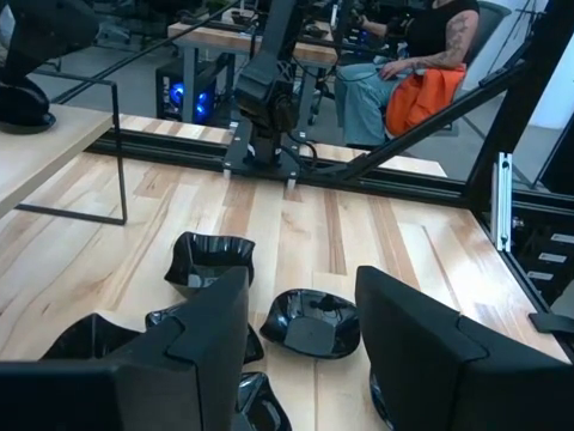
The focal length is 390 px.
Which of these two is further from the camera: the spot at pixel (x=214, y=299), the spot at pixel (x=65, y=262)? I think the spot at pixel (x=65, y=262).
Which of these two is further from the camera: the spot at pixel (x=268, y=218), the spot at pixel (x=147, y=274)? I think the spot at pixel (x=268, y=218).
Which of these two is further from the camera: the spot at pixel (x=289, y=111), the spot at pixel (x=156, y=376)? I think the spot at pixel (x=289, y=111).
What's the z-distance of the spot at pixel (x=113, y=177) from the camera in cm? I'd say 57.4 cm.
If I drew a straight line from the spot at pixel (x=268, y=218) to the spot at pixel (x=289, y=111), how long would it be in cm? Around 16.7 cm, point to point.
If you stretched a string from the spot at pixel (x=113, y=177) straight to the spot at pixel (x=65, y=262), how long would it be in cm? 19.4 cm or so.
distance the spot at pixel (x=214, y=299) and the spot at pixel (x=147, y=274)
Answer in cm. Roughly 37.0 cm.
